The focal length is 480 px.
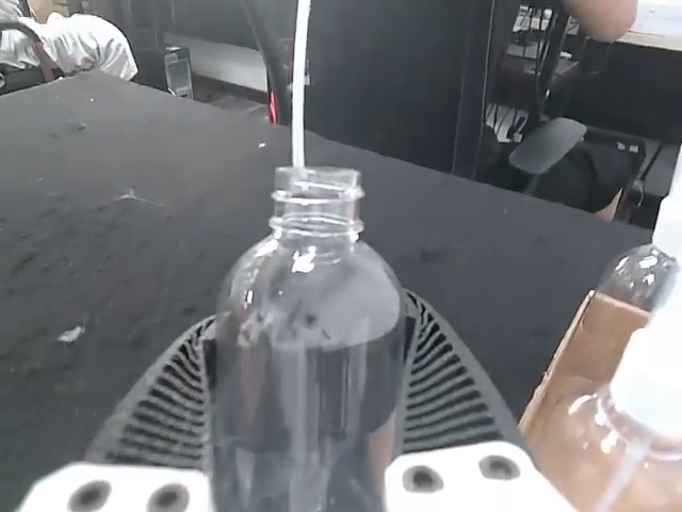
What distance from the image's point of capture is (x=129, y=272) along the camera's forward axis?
1.050ft

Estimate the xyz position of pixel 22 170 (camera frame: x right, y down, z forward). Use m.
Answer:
(-0.281, -0.071, 0.438)

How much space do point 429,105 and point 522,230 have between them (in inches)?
14.76

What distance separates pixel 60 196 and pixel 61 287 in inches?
5.05

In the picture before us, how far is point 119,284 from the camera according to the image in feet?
1.015

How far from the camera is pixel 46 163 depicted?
17.72 inches

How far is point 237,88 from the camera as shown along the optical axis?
227.5 cm

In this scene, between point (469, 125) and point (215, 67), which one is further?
point (215, 67)

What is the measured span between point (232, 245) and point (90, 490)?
0.268m

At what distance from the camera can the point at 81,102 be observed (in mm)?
588

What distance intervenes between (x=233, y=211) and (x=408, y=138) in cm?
42.6

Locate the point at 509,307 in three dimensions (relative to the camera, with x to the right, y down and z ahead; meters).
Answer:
(0.108, 0.036, 0.299)

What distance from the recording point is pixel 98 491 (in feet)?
0.289

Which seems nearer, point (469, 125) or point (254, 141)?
point (254, 141)

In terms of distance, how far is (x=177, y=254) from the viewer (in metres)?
0.338

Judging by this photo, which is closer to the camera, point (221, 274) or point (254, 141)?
point (221, 274)

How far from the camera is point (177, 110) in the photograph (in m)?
0.576
